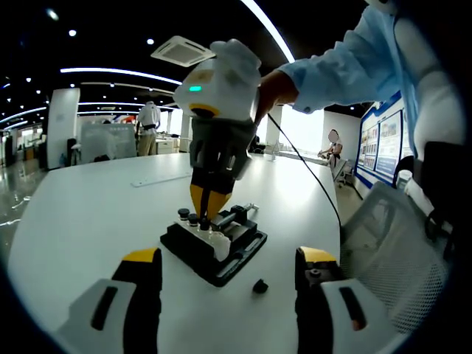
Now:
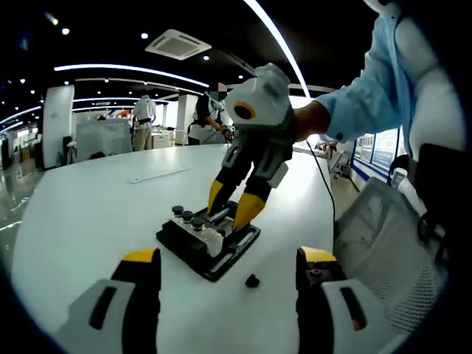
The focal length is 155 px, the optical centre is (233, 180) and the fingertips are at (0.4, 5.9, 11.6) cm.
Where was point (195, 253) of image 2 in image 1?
[202, 257]
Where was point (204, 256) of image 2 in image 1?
[211, 260]
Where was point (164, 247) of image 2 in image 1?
[169, 251]
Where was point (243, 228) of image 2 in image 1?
[249, 233]
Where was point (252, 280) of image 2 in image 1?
[260, 286]
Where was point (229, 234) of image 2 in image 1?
[236, 239]
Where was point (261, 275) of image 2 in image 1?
[269, 280]
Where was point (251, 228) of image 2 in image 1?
[258, 234]
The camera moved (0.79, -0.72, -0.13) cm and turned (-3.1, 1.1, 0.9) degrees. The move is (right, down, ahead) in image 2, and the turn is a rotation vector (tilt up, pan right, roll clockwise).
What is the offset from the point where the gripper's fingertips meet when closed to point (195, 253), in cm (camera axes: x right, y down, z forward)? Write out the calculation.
Same point in image 1: (202, 257)
Lens distortion: small
Corrected for the turn = (202, 257) rotated by (3.1, -1.1, -0.9) degrees = (201, 248)
Parallax in x = 201 - 195 = 6 px, too small to triangulate
Depth ≈ 17.9 cm
Right of the camera ≈ -4.8 cm
Down from the camera ≈ 9.3 cm
From the fingertips = (right, down, depth) - fingertips = (-4.8, 9.3, 17.9) - (0.4, 5.9, 11.6) = (-5.2, 3.4, 6.3) cm
Between the fingers? no
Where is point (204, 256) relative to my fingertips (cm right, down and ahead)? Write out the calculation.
Same point in image 1: (211, 260)
Lens distortion: small
Corrected for the turn = (211, 260) rotated by (3.1, -1.1, -0.9) degrees = (210, 250)
Parallax in x = 210 - 204 = 6 px, too small to triangulate
Depth ≈ 18.7 cm
Right of the camera ≈ -3.8 cm
Down from the camera ≈ 10.1 cm
From the fingertips = (right, down, depth) - fingertips = (-3.8, 10.1, 18.7) - (0.4, 5.9, 11.6) = (-4.2, 4.2, 7.1) cm
Between the fingers? no
